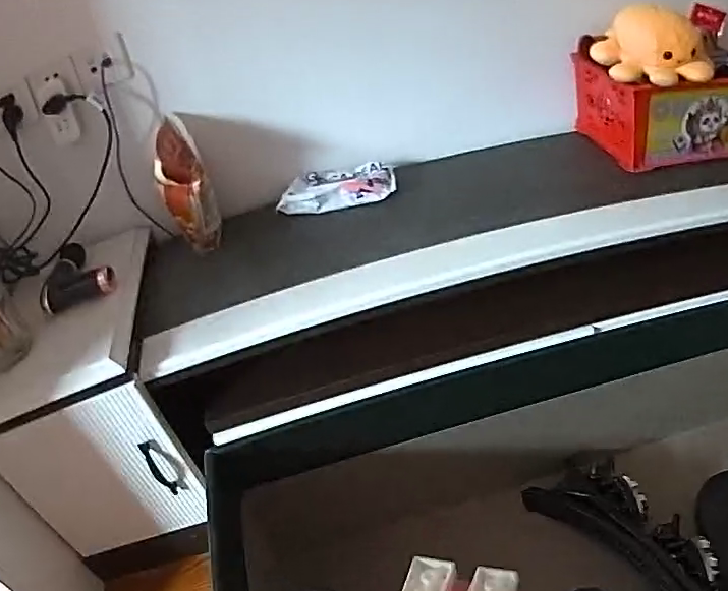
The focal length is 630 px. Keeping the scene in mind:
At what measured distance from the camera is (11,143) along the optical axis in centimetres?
93.4

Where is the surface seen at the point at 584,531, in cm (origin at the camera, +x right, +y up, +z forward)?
(6.5, -6.9, 16.8)

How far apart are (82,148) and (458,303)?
0.673 meters

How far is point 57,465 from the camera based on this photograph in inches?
33.27

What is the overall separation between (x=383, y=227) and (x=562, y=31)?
1.651 feet

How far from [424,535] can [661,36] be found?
954 millimetres

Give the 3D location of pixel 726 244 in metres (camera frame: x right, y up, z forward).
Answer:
(0.586, 0.112, 0.915)

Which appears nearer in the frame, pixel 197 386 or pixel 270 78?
pixel 197 386

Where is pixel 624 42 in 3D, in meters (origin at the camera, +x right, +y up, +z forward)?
(0.396, 0.434, 0.904)

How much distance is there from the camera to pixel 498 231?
0.893 metres

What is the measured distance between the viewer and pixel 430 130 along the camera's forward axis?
3.634ft

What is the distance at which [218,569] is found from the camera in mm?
132

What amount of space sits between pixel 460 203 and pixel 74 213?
658 millimetres

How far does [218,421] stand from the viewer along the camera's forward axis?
87.6 centimetres

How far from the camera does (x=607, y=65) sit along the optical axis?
0.929 m

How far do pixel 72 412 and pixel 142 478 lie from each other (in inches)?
6.74

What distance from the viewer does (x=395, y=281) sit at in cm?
84.1

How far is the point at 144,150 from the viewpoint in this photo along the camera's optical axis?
101.4 cm

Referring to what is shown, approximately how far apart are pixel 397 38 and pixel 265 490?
38.49 inches

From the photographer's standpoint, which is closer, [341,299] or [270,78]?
[341,299]

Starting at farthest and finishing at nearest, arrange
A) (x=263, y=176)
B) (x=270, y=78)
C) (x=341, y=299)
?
(x=263, y=176)
(x=270, y=78)
(x=341, y=299)

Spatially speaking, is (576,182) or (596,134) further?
(596,134)

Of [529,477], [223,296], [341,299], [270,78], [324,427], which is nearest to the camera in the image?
[324,427]
